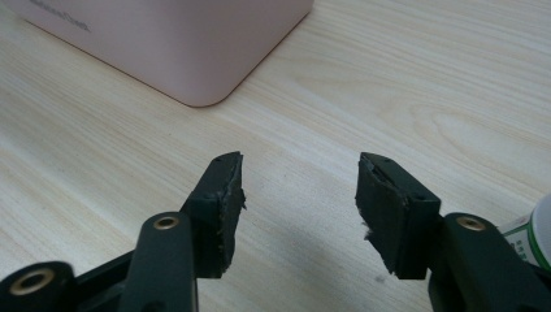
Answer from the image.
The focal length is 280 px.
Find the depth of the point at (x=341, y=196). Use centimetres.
The camera is 14.4 cm from the point at (x=341, y=196).
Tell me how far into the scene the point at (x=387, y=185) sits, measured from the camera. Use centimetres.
Roughly 7.9 cm from the viewpoint.
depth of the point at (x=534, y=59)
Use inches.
That's 7.9 in.
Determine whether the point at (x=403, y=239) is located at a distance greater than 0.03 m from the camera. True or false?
true
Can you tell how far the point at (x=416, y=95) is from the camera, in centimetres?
I'd say 18.1 cm.
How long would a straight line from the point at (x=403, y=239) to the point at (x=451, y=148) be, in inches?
Somewhere around 4.4 in.
